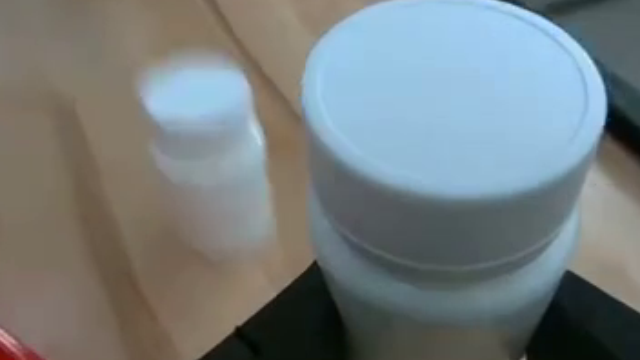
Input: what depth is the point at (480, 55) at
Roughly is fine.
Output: 7 centimetres.
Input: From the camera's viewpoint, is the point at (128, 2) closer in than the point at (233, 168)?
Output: No.
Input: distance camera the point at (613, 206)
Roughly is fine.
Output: 25 centimetres.
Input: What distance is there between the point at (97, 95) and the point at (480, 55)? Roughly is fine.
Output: 28 centimetres.
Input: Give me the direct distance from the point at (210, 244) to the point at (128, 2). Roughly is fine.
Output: 21 centimetres.
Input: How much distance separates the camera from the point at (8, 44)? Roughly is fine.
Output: 35 centimetres.
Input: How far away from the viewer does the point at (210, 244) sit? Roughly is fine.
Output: 24 centimetres.
